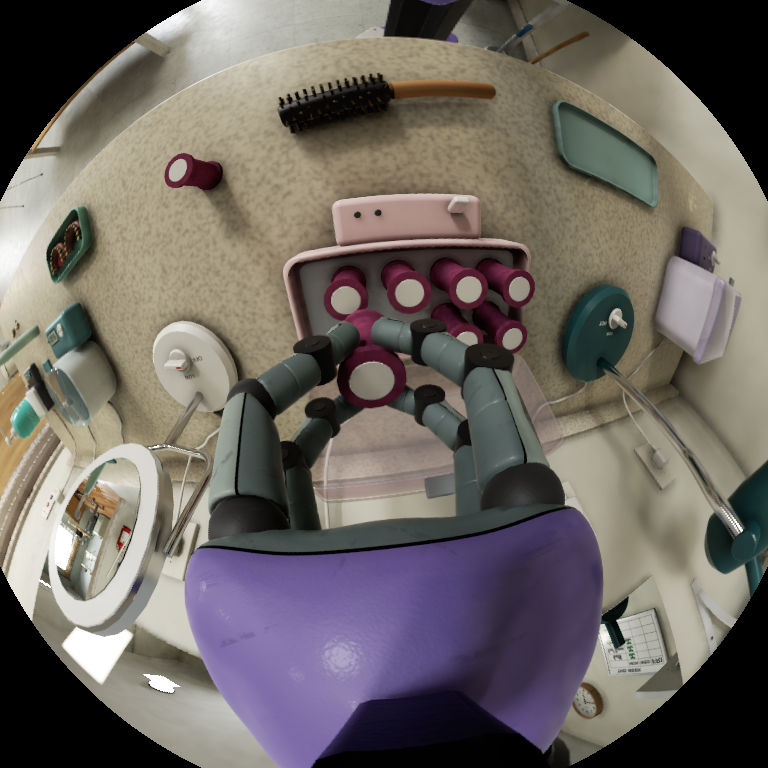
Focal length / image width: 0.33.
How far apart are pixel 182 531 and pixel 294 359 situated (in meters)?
0.15

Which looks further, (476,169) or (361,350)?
(476,169)

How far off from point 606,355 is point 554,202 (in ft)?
0.86

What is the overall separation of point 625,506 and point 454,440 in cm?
43.8

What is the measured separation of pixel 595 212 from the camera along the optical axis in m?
0.21

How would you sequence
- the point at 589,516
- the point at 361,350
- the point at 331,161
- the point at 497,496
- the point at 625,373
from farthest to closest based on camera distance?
the point at 625,373 > the point at 589,516 > the point at 331,161 > the point at 361,350 > the point at 497,496

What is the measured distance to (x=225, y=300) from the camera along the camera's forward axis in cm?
24.9

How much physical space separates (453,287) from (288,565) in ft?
0.64

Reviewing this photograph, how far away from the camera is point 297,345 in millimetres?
101

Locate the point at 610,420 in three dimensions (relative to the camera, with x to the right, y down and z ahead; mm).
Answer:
(485, 78, 394)

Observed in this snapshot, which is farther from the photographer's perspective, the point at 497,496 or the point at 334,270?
the point at 334,270

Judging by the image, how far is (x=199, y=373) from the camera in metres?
0.28

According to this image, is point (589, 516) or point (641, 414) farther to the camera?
point (641, 414)

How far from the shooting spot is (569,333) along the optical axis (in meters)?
0.30

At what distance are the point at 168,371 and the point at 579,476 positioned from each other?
2.160 ft

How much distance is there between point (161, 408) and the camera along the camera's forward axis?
327 millimetres

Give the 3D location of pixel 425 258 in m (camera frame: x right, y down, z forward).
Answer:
(0.040, -0.120, 0.223)

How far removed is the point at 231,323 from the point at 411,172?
0.862 ft

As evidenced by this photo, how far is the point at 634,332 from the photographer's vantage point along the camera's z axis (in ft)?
1.07

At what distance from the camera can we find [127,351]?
25.7 cm

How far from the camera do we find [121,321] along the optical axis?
22.9cm

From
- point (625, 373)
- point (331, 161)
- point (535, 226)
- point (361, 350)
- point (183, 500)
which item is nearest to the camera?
point (361, 350)

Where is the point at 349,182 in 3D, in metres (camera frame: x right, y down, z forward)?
(-0.034, -0.197, 0.195)
